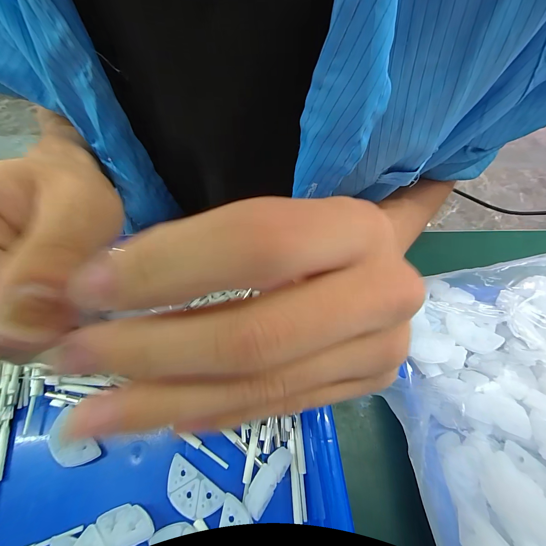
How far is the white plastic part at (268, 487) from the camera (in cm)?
15.4
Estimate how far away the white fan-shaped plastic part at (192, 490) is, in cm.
15.4
